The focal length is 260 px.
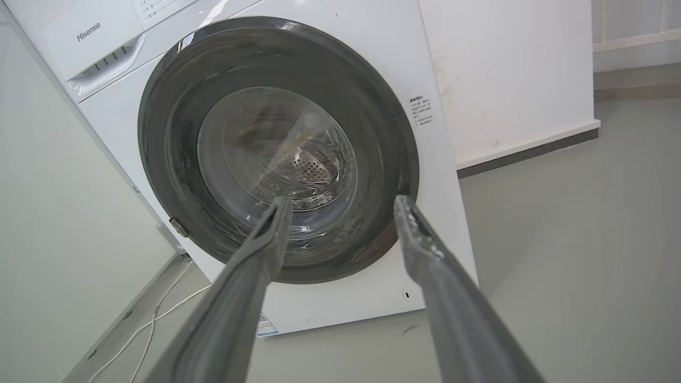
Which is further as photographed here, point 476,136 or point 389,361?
point 476,136

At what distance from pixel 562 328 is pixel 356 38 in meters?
0.685

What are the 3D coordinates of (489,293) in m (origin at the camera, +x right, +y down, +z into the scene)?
(0.381, 0.263, 0.644)

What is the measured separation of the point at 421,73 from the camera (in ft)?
1.299

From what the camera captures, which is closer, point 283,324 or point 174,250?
point 283,324

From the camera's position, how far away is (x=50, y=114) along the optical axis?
3.447 ft

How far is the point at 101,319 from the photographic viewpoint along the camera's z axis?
3.508 ft

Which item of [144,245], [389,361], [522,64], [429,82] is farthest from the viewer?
[144,245]

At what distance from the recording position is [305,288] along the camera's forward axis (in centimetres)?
65.0

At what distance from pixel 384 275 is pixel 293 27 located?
52.1 centimetres

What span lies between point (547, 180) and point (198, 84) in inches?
43.08

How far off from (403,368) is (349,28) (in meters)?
0.681

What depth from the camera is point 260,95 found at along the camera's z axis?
0.436 meters

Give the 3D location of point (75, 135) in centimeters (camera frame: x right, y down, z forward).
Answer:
(-116.9, -23.7, 111.9)

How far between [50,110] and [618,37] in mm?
2603

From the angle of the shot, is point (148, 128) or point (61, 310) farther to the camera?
point (61, 310)

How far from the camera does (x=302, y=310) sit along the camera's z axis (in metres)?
0.694

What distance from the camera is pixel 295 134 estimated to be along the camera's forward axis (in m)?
0.494

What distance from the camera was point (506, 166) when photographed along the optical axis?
1076 millimetres

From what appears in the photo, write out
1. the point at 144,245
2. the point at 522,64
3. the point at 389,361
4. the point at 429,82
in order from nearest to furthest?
the point at 429,82 → the point at 389,361 → the point at 522,64 → the point at 144,245

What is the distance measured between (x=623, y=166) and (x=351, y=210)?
3.196ft

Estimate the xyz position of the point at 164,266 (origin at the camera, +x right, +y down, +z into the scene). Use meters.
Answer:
(-0.907, 0.408, 1.352)

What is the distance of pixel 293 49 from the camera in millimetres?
358
